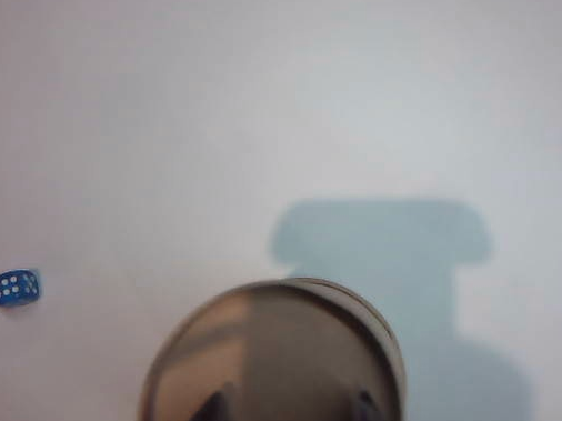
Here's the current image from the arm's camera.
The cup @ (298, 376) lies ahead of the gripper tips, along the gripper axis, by 0.6 centimetres.
